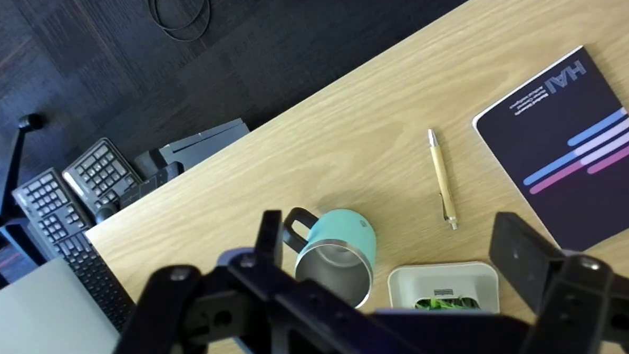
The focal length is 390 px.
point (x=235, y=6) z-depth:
132 centimeters
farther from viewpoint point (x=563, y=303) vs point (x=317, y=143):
point (x=317, y=143)
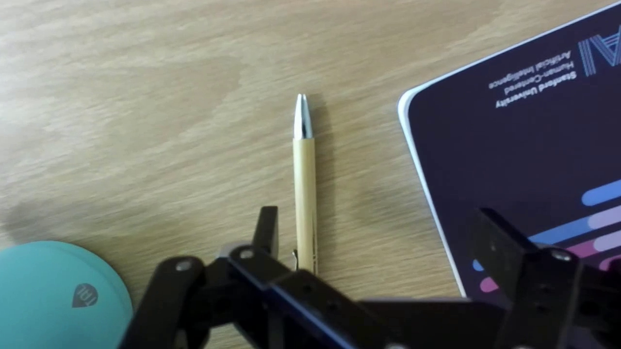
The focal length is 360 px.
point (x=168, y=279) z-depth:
10 centimeters
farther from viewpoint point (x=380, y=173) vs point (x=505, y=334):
point (x=380, y=173)
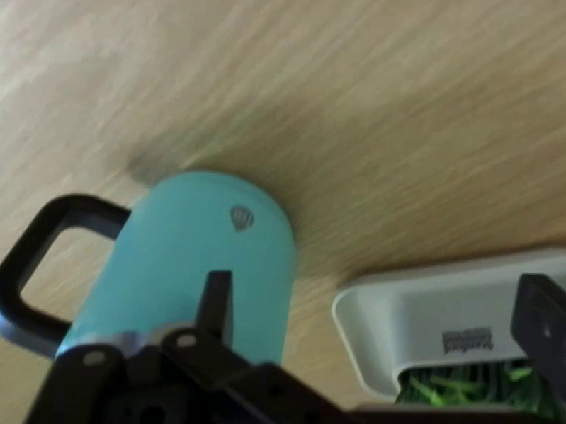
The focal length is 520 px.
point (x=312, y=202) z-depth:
26 centimeters
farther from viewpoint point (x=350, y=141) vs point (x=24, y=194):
point (x=24, y=194)
